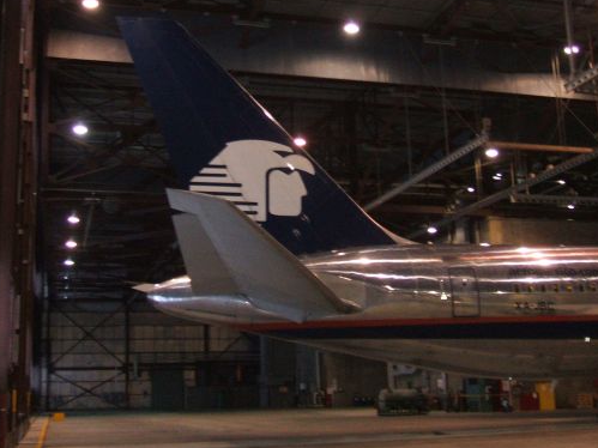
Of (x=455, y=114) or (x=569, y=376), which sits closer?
(x=569, y=376)

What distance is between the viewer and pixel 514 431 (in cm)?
1727

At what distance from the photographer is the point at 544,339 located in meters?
17.2

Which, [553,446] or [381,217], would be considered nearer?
[553,446]

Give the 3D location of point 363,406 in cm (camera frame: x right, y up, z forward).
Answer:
(382, -1079, 4638)

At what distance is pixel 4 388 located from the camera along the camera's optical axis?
13.6m

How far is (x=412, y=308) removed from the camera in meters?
16.0

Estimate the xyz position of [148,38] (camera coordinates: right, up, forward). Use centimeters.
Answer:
(-310, 380, 1583)

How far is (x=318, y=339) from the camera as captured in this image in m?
15.9

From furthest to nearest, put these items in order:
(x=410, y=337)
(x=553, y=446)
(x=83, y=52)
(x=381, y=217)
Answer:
(x=381, y=217)
(x=83, y=52)
(x=410, y=337)
(x=553, y=446)

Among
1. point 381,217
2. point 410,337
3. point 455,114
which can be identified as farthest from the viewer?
point 381,217

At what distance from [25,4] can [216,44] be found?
7.82 metres

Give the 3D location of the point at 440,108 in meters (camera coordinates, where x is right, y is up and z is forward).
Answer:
(5.15, 4.21, 28.32)

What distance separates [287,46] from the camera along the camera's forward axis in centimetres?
2375

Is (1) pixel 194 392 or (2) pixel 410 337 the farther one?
(1) pixel 194 392

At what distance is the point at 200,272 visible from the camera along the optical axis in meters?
13.0

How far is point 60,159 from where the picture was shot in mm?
34438

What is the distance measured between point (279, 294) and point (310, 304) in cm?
67

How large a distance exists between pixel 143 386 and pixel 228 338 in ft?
26.7

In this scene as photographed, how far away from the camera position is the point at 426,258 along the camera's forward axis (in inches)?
662

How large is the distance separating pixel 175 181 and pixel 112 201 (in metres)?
2.87

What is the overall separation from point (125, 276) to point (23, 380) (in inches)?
1565

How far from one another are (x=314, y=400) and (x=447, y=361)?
34.3m
